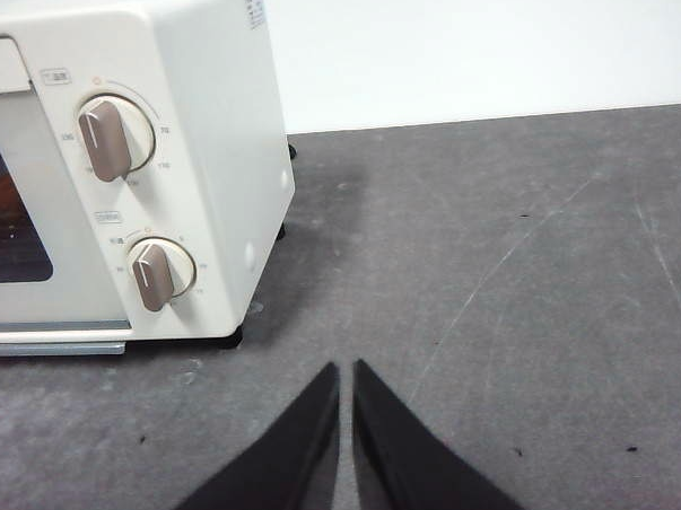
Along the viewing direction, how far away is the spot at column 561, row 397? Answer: The spot at column 561, row 397 sits about 271 mm away.
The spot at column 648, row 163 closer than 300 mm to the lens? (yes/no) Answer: no
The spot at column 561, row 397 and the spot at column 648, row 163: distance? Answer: Roughly 356 mm in a straight line.
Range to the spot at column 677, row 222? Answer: Its depth is about 412 mm.
